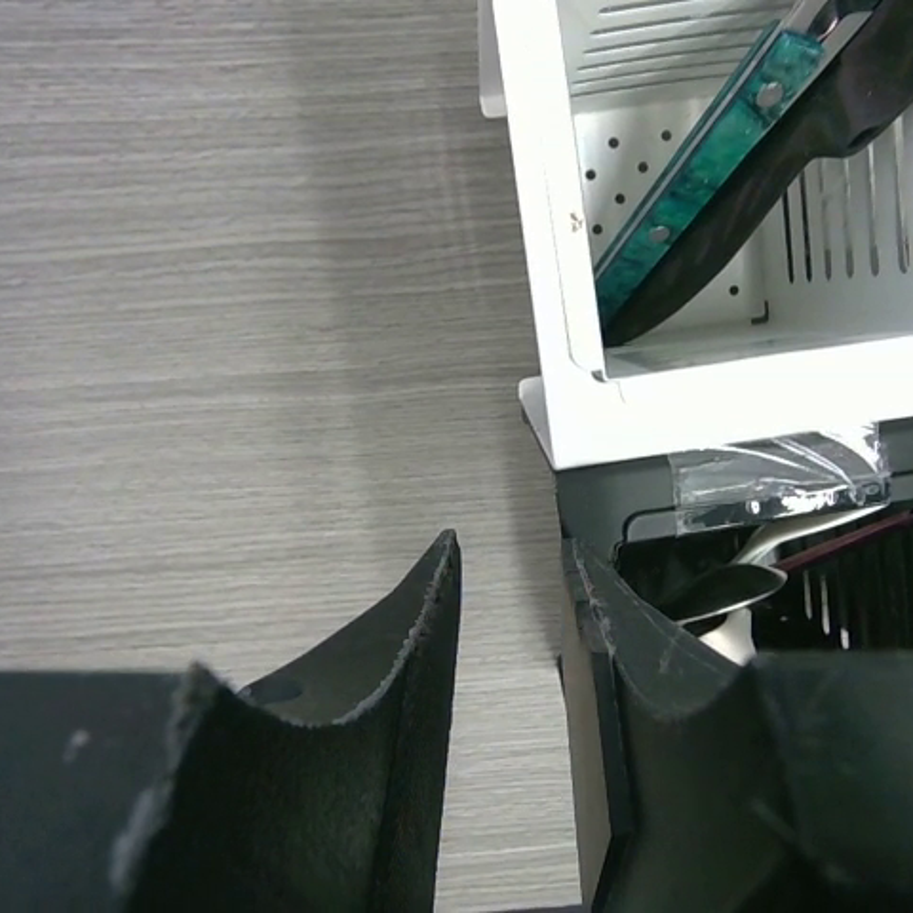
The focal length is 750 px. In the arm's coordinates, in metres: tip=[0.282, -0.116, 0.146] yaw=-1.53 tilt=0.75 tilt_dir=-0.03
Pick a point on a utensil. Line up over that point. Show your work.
Utensil: pixel (908, 42)
Spot straight below the gripper: (497, 462)
Error right in the image ~ 0.079 m
Error up in the image ~ 0.100 m
Image right, in the arm's axes = (cos(yaw), sin(yaw)) = (cos(-1.53), sin(-1.53)) = (0.041, -0.999)
Image up, in the arm's axes = (-sin(yaw), cos(yaw)) = (0.999, 0.041)
Move = error right * image right + error up * image up = 0.079 * (0.041, -0.999) + 0.100 * (0.999, 0.041) = (0.103, -0.075) m
New position = tip + move = (0.282, -0.116) + (0.103, -0.075) = (0.385, -0.191) m
Distance to move = sqrt(0.103**2 + (-0.075)**2) = 0.127 m
Already lined up (within 0.02 m)? 0.127 >= 0.02, so no
